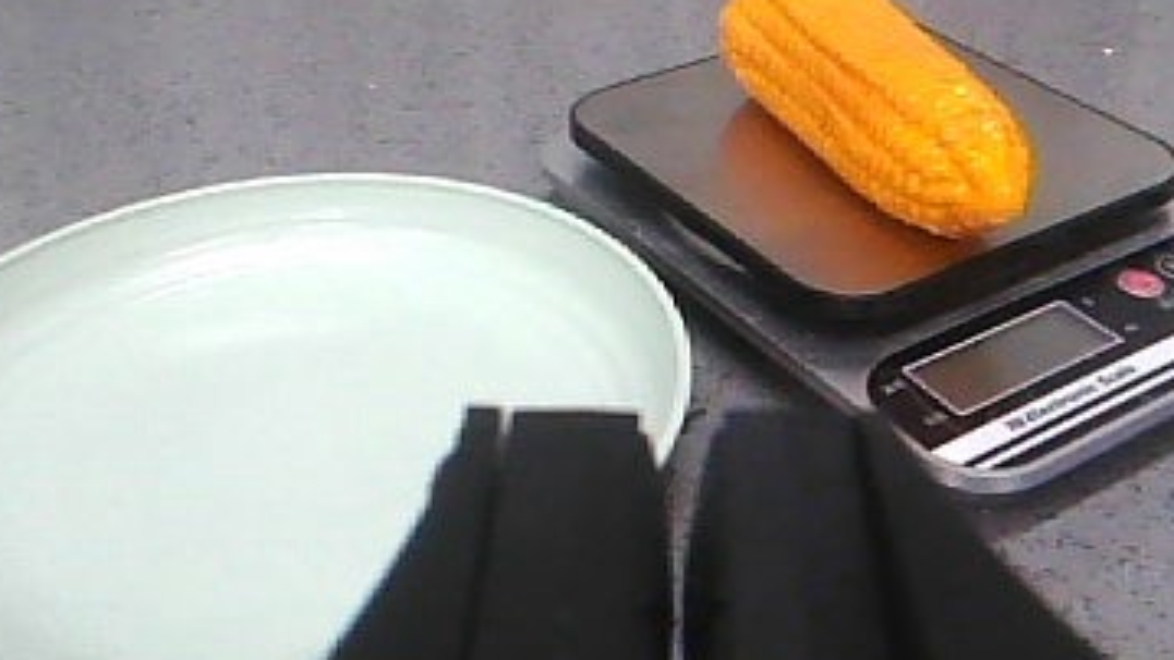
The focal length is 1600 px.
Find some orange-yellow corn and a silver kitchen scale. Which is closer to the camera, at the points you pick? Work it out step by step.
Orange-yellow corn: at (819, 44), depth ≈ 45.0 cm
Silver kitchen scale: at (1021, 347), depth ≈ 40.1 cm
Comparison: 40.1 < 45.0
Answer: silver kitchen scale
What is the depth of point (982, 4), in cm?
64.2
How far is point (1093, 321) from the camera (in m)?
0.410
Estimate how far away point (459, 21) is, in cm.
64.5
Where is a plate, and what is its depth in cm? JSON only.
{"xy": [112, 485], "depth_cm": 37.9}
